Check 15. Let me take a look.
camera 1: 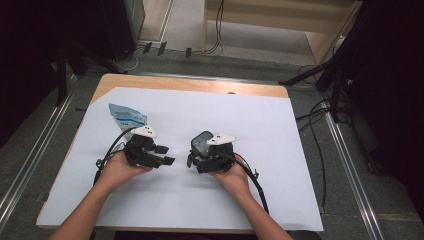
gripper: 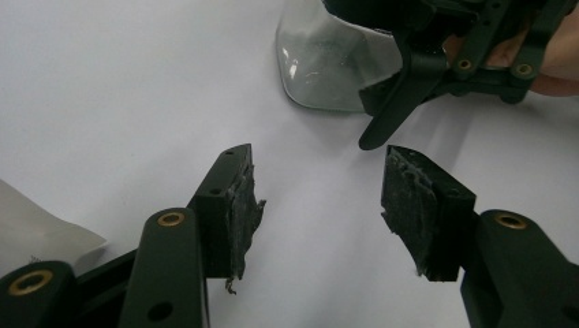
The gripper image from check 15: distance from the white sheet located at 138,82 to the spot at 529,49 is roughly 0.202 meters
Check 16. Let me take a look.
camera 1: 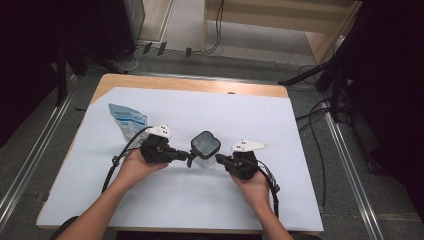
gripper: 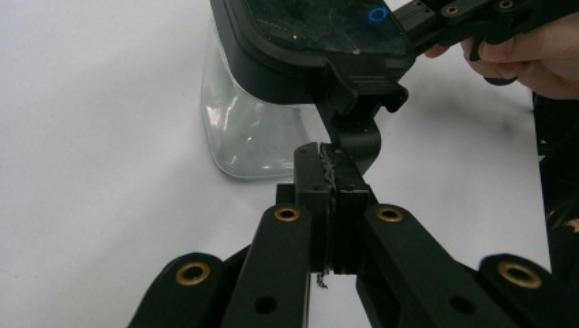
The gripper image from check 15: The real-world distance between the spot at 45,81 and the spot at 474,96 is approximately 0.286 meters.
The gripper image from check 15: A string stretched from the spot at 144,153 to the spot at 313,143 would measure 0.090 meters.
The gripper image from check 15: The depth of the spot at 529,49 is 0.146 meters.
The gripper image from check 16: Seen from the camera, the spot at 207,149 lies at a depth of 0.166 meters.
